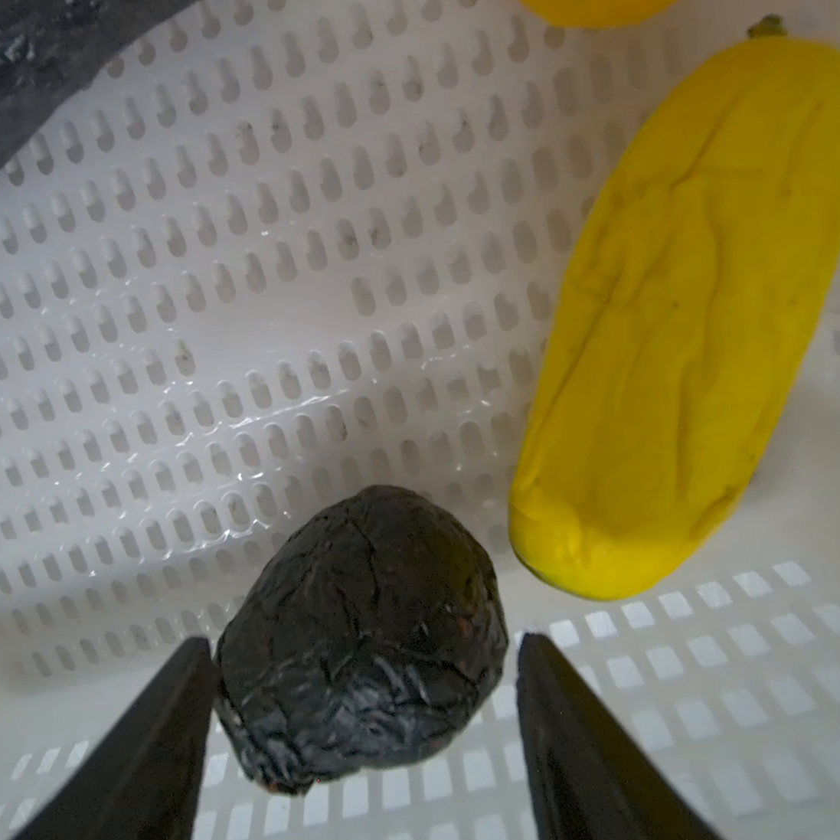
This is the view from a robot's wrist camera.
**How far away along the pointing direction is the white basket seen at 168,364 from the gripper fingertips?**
3.1 in.

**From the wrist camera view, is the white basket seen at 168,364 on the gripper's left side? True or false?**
True.

